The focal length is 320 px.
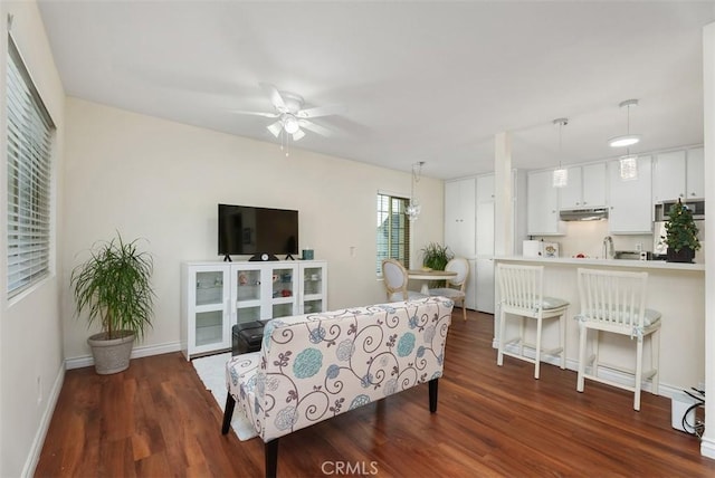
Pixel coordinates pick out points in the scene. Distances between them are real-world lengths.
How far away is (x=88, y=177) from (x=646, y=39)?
4.55m

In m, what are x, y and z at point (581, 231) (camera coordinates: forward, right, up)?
(5.28, 3.64, 0.12)

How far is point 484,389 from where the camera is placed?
2.74 metres

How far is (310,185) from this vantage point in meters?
4.65

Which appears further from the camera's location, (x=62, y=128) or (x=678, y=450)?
(x=62, y=128)

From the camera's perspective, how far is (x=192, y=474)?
1696mm

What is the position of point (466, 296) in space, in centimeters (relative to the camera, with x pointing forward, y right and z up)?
(593, 199, -105)

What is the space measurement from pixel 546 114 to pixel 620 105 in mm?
583

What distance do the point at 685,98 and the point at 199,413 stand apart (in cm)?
473

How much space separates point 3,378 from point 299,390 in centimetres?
123

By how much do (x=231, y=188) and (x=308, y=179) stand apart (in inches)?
43.7

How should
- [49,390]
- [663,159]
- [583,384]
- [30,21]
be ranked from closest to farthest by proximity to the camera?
[30,21], [49,390], [583,384], [663,159]

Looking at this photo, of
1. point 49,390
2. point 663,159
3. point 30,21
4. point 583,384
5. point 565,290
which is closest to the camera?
point 30,21

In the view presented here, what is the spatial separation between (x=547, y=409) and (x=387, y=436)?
1.28m

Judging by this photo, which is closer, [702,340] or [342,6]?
[342,6]

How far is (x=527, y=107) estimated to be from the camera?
3.07m

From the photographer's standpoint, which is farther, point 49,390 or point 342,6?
point 49,390

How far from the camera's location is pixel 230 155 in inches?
155

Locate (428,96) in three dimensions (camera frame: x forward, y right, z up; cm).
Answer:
(288, 63, 126)

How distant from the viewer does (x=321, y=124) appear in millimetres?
3598

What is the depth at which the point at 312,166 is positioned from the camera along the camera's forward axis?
15.3 feet

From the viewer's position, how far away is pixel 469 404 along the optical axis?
97.3 inches

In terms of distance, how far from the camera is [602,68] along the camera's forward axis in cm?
238
